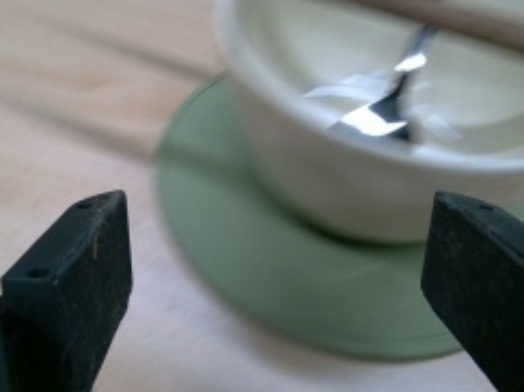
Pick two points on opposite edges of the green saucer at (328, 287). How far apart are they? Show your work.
True size: about 12.6 cm
Edge pixels: (164, 140), (425, 356)
Size in pixels = sqrt((425 - 164)^2 + (356 - 140)^2) = 339 px
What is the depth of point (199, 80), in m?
0.231
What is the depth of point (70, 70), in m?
0.230
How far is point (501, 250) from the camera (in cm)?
7.6
